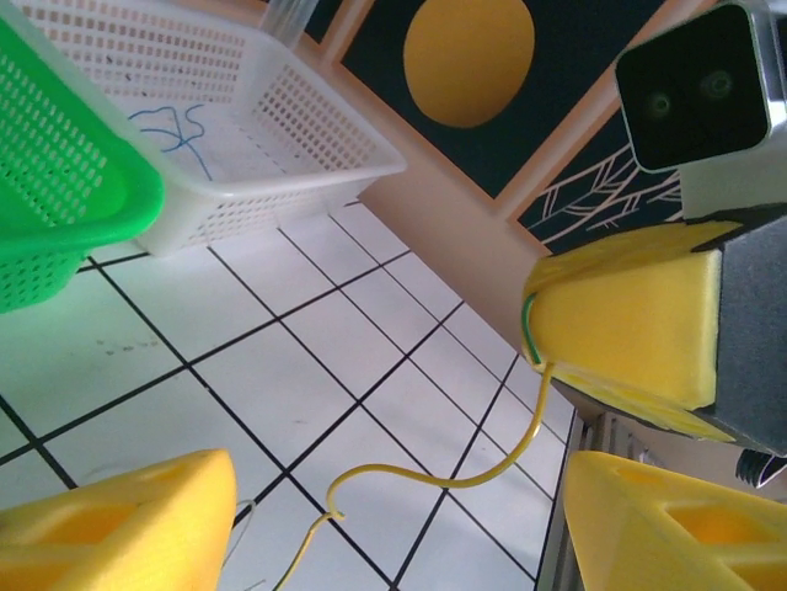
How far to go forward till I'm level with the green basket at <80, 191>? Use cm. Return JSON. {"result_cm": 23.8}
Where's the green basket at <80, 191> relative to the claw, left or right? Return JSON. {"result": "left"}
